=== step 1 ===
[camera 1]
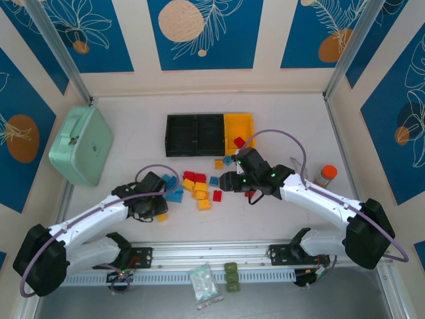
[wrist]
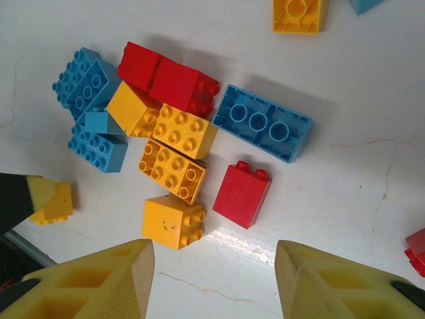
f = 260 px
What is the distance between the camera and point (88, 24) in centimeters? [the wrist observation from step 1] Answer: 29.3
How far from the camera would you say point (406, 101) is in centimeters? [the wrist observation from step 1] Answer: 15.5
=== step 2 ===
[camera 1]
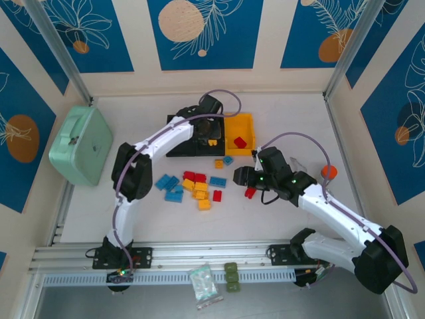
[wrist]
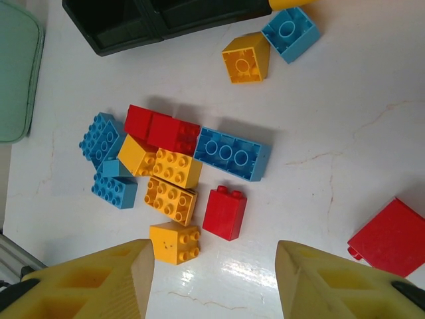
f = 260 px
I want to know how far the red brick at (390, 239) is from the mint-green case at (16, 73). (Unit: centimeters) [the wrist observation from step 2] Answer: 61.3
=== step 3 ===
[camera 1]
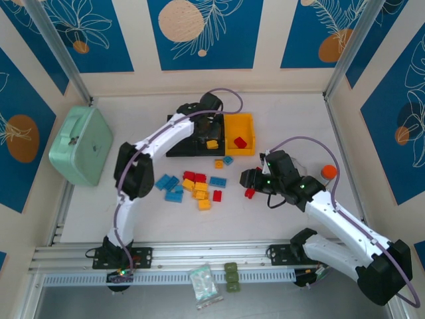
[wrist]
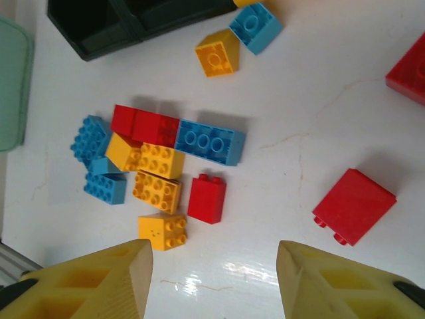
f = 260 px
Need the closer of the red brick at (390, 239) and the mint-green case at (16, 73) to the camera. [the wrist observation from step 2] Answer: red brick
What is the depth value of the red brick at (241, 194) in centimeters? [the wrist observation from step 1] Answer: 19.1
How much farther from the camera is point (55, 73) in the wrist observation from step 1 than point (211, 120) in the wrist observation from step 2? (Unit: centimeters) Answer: 6.1
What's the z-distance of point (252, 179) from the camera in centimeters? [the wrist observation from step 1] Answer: 18.6
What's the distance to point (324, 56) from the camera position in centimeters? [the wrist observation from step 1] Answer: 17.7
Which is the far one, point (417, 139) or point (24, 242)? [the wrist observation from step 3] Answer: point (24, 242)
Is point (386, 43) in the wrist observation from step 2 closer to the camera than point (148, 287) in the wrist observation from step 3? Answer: no
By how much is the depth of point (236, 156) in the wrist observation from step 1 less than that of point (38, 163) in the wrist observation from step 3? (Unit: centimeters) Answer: 28.5
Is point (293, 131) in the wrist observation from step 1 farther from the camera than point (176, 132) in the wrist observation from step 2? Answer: no
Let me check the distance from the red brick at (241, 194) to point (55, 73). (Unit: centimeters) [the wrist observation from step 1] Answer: 28.9
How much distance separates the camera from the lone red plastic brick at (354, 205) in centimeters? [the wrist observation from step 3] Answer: 16.1
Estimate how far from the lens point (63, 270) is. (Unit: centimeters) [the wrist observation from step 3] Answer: 6.8
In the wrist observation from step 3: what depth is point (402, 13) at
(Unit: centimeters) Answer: 17.6
